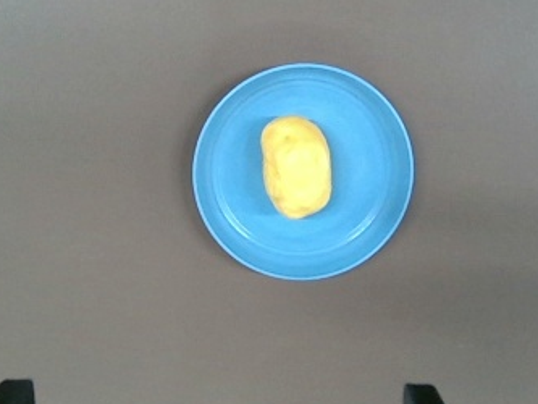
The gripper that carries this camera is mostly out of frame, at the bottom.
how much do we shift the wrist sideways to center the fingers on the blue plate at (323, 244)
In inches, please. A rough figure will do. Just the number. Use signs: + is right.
3
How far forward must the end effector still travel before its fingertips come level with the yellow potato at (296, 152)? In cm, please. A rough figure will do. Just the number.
37
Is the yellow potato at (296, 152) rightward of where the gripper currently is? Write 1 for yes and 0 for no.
1
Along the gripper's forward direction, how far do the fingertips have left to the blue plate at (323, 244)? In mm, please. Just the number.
420
